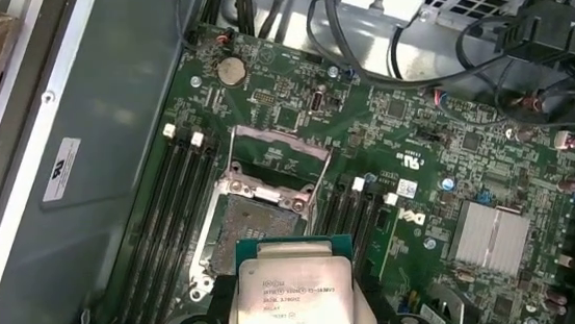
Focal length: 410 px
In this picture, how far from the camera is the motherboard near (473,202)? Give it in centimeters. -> Its depth is about 28.9 centimeters.
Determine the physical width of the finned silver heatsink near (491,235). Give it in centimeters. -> 4.7 centimeters or so.
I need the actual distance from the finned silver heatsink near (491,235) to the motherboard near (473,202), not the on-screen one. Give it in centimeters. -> roughly 2.5 centimeters
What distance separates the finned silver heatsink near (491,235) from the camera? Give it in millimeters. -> Estimated at 281 millimeters.
